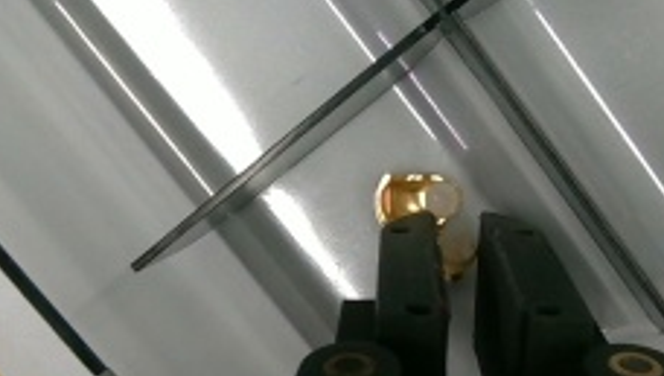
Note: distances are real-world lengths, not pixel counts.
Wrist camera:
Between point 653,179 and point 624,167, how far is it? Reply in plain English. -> Straight line: 0.5 centimetres.
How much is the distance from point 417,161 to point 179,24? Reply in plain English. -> Straight line: 4.7 centimetres.
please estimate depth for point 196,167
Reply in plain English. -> About 11.9 centimetres.
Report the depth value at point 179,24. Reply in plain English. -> Somewhere near 11.5 centimetres.
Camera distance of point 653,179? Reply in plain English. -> It's about 10.3 centimetres away.
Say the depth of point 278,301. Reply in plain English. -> Close to 12.0 centimetres.
